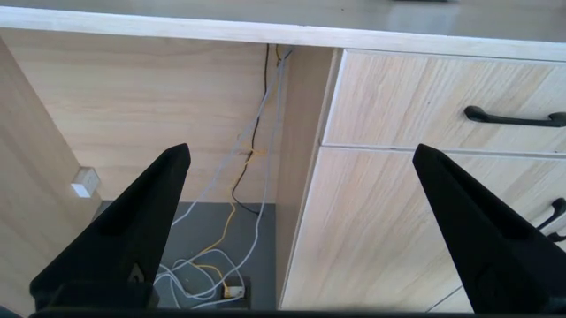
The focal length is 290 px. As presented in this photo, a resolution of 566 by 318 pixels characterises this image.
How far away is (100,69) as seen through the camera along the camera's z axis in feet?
2.709

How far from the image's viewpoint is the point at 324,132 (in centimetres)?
32.8

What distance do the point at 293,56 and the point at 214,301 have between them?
2.710 ft

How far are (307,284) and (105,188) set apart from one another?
94.9cm

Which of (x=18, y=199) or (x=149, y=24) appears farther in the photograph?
(x=18, y=199)

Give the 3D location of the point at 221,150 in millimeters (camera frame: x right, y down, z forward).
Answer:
(-220, -70, 1046)

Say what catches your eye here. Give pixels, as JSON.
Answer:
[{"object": "cabinet fronts", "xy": [412, 177]}]

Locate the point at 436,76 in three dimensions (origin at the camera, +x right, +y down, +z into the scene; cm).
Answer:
(14.2, -8.9, 27.8)

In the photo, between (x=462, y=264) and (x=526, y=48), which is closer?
(x=462, y=264)

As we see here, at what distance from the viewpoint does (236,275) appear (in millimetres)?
1075

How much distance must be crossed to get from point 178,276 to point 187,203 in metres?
0.295

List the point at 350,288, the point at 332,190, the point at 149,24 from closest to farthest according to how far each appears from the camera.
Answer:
the point at 149,24 < the point at 332,190 < the point at 350,288

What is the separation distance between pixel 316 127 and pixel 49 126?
3.202 ft

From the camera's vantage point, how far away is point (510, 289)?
79mm

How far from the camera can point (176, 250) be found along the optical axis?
1114 millimetres

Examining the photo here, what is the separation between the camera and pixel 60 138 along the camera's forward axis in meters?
0.976

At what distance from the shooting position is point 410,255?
1.813 ft

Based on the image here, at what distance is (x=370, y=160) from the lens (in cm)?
36.1
